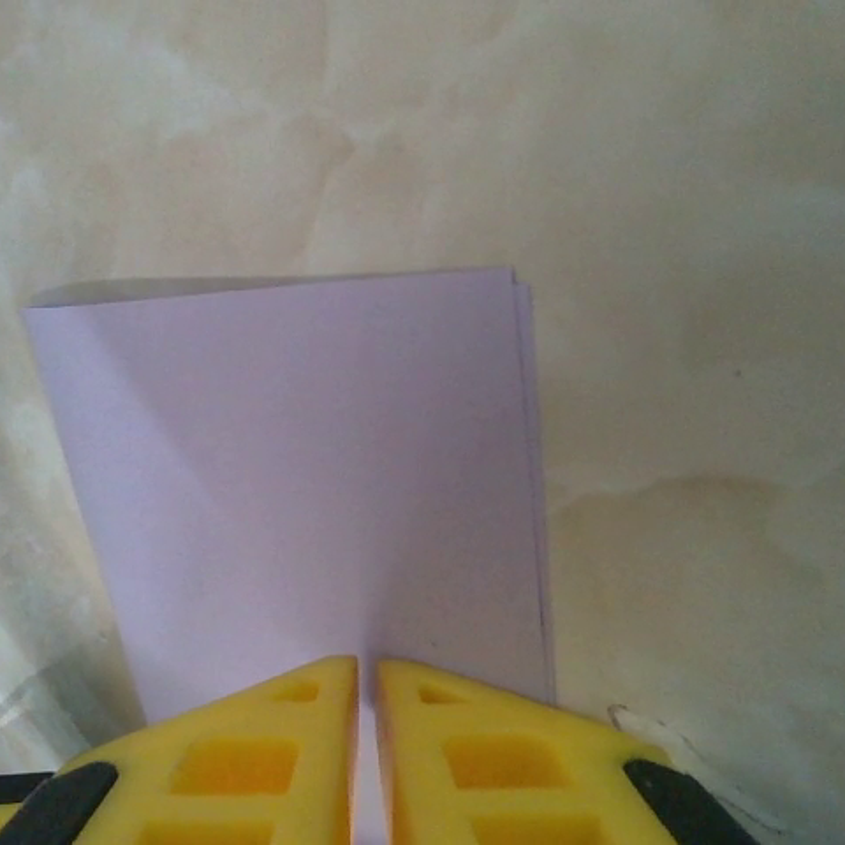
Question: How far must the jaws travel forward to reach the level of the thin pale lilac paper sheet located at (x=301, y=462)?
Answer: 0.8 centimetres

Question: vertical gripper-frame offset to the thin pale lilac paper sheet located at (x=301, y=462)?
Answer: 3.1 centimetres up

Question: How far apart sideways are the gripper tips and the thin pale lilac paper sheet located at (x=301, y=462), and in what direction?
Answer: 1.0 centimetres to the left

